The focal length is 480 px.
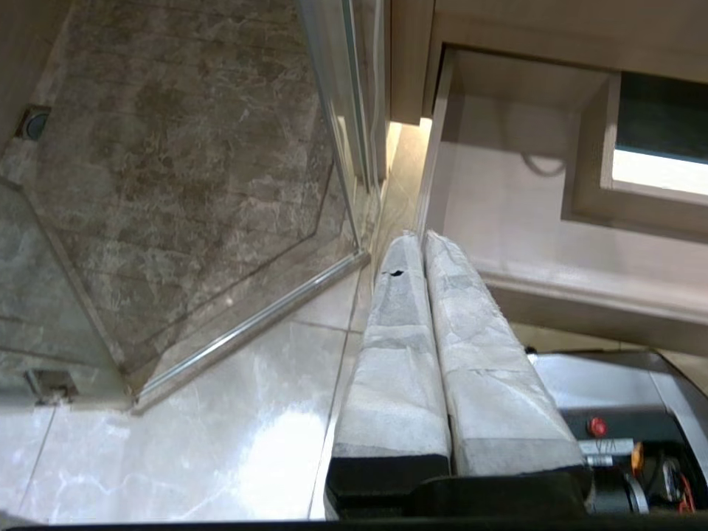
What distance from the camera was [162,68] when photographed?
1185mm

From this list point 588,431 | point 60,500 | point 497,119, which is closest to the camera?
point 588,431

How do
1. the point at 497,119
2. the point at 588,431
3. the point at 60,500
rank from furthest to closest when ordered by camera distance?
the point at 60,500
the point at 497,119
the point at 588,431

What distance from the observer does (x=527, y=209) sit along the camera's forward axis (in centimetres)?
79.2

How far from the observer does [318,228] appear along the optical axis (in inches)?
41.55

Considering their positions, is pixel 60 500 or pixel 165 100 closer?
pixel 60 500

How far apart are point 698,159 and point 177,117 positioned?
1093 mm

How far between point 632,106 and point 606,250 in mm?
297

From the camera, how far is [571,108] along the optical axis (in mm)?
812

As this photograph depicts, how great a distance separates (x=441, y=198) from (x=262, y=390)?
20.76 inches

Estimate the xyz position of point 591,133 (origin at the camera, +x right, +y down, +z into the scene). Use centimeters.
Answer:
(38.0, -21.1, 74.6)

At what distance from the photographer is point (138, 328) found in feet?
3.313

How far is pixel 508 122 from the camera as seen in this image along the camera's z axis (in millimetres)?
829

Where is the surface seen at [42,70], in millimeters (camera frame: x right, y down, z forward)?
(-766, -480, 1217)

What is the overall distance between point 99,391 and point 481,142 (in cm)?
79.0

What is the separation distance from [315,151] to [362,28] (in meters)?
0.538

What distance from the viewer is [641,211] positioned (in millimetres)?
723

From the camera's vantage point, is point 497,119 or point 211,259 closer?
point 497,119

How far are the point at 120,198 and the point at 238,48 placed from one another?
1.507 feet

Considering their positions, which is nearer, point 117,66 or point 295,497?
point 295,497

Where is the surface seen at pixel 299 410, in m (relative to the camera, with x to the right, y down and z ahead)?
(-0.110, 0.293, 0.965)

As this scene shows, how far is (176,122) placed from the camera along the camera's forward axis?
3.742 ft

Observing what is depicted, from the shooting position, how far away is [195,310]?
1.013 m
